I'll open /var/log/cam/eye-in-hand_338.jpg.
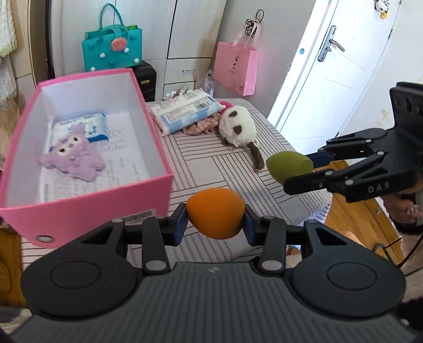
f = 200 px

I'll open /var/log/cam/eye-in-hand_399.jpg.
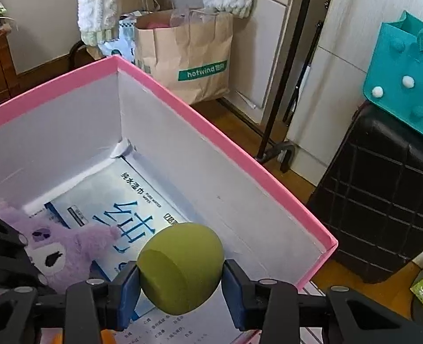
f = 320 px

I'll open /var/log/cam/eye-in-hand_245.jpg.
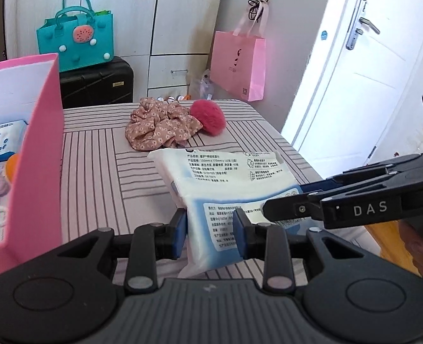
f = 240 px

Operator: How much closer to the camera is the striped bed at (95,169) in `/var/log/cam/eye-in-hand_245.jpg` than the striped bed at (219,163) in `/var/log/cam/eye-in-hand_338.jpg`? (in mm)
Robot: 112 millimetres
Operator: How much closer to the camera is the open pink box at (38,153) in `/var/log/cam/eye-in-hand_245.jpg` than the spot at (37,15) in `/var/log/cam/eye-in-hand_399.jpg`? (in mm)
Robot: 999 millimetres
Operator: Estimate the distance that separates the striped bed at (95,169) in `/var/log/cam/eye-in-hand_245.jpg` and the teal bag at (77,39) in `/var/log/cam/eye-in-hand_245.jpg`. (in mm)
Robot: roughly 690 millimetres
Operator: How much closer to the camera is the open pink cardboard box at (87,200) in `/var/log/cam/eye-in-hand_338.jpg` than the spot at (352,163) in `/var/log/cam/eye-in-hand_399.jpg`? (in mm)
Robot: 589 millimetres
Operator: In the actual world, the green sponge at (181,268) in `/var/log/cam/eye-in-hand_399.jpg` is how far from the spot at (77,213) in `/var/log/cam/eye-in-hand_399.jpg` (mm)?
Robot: roughly 159 millimetres
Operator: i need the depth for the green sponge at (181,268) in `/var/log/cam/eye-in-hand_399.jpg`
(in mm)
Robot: roughly 122 millimetres
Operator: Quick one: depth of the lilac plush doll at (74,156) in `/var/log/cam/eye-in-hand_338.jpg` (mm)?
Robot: roughly 254 millimetres
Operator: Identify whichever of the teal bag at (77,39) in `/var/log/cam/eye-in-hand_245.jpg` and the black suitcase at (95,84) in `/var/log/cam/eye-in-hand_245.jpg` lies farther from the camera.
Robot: the black suitcase
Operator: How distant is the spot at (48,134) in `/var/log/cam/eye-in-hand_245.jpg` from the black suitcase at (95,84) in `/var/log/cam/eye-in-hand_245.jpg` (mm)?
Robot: roughly 723 millimetres
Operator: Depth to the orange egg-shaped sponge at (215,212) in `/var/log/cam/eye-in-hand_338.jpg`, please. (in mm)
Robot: roughly 133 millimetres
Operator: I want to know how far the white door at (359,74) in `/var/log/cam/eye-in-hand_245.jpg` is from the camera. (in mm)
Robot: roughly 817 millimetres
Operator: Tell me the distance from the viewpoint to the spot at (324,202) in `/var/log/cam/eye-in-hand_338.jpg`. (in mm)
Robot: roughly 369 millimetres
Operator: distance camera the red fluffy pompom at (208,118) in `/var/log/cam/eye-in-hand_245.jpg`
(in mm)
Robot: roughly 342 millimetres
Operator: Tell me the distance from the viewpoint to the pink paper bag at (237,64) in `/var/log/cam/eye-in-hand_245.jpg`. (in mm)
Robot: roughly 913 millimetres
